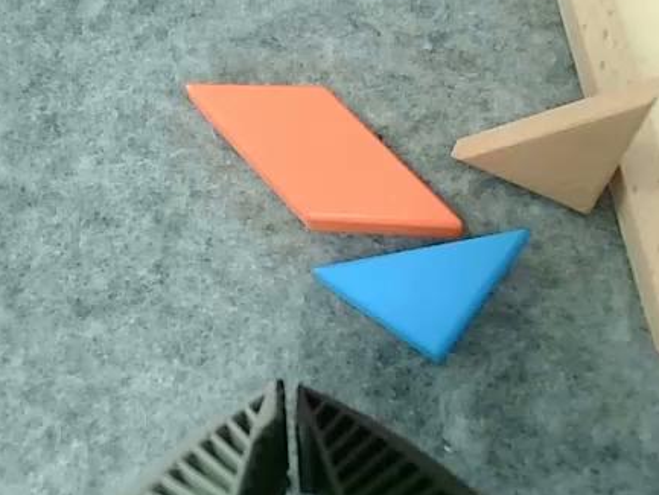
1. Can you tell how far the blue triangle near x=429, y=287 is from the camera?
The camera is 5.8 inches from the blue triangle near x=429, y=287.
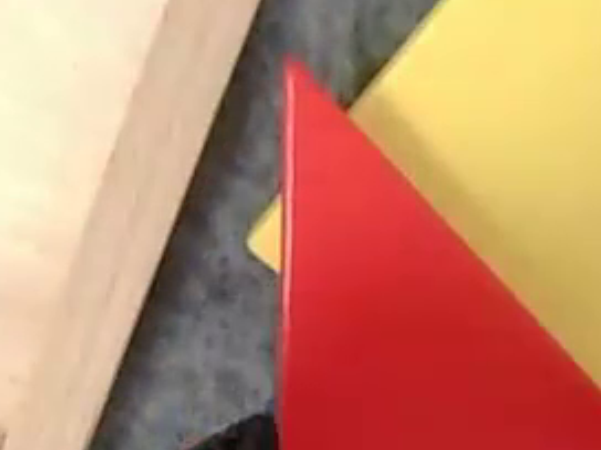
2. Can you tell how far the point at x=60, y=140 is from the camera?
The camera is 5.5 inches from the point at x=60, y=140.
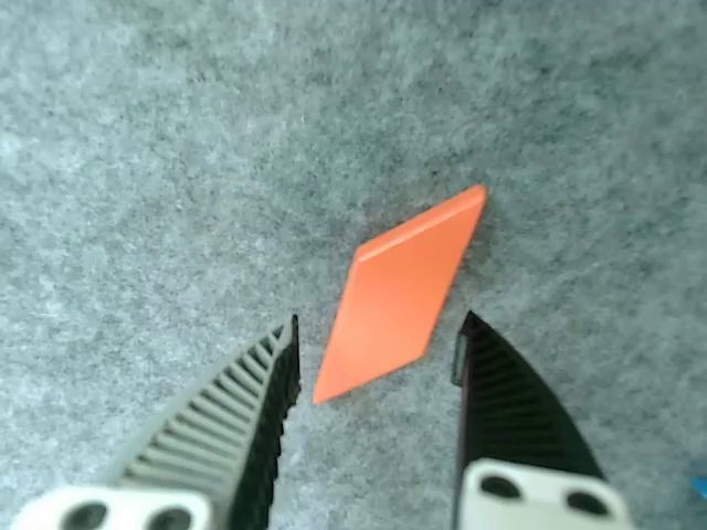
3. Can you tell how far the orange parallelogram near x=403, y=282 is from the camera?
The camera is 4.9 inches from the orange parallelogram near x=403, y=282.
